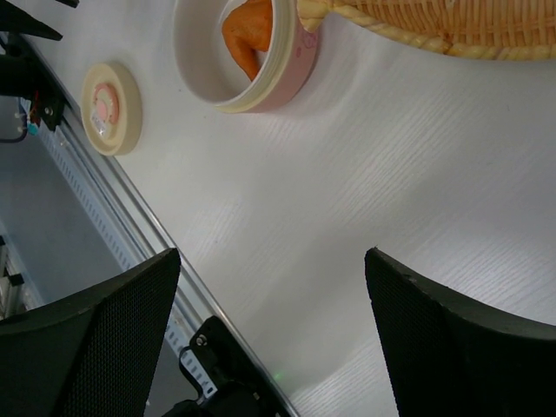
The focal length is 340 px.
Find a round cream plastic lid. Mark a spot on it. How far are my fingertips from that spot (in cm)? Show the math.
Where the fingertips would meet: at (269, 257), depth ≈ 14.9 cm
Round cream plastic lid: at (116, 138), depth ≈ 43.7 cm
Ahead = object depth - fingertip depth = 43.7 - 14.9 = 28.8 cm
Right of the fingertips ≈ -20.4 cm
Down from the fingertips ≈ -11.4 cm
Straight-line distance = √(ahead² + right² + down²) = √(28.8² + (-20.4)² + (-11.4)²) = 37.1 cm
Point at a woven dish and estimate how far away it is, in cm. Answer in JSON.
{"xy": [483, 29], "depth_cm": 18.6}
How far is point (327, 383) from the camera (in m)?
0.32
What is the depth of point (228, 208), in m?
0.36
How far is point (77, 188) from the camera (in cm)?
54.8
